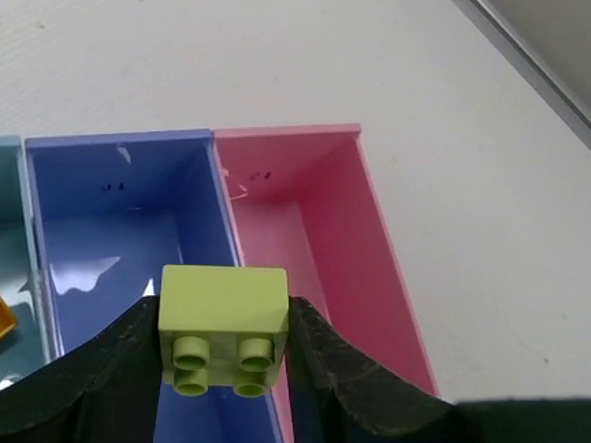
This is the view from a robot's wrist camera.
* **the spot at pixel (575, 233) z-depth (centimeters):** 40.5
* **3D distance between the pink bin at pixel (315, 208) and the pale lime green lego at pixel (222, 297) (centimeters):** 17.1
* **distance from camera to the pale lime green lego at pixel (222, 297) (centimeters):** 13.1
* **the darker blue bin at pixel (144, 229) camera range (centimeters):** 27.2
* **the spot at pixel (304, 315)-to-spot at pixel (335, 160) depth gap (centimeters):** 15.1
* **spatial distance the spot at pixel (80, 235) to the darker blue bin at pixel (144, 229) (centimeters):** 3.2
